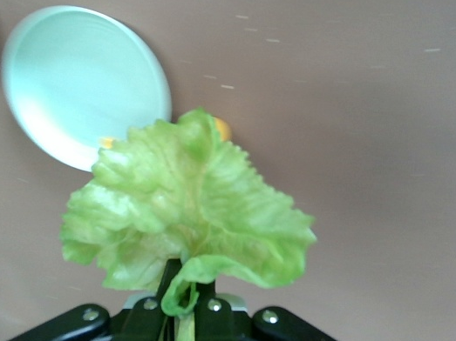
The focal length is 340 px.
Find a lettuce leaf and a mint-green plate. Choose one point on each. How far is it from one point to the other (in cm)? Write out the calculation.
Lettuce leaf: at (174, 191), depth ≈ 15.2 cm
Mint-green plate: at (84, 80), depth ≈ 40.8 cm
Difference in the image plane ≈ 17.9 cm
Depth difference = 40.8 - 15.2 = 25.6 cm
Straight-line distance = sqrt(difference in the image plane^2 + depth difference^2) = sqrt(17.9^2 + 25.6^2) = 31.2 cm
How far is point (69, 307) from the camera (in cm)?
61.4
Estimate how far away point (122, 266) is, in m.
0.159
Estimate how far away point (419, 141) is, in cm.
38.5
